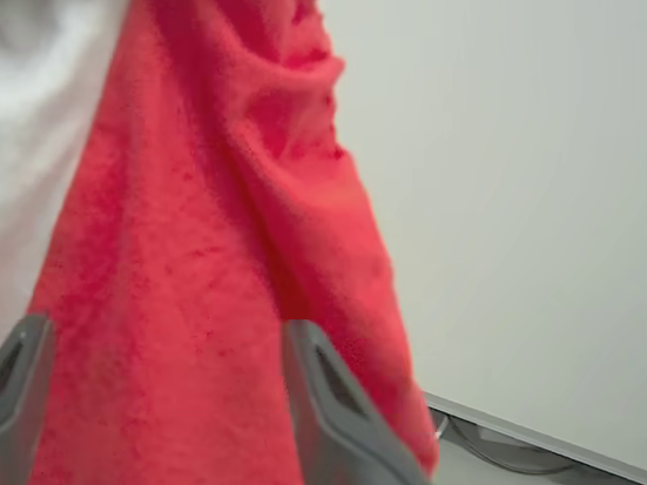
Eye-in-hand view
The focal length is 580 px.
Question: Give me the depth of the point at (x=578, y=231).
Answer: 0.649 metres

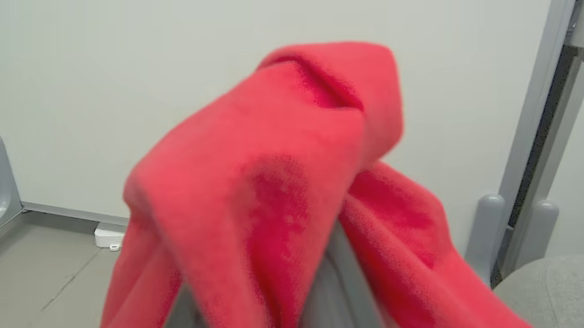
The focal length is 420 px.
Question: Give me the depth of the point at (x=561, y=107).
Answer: 0.598 metres

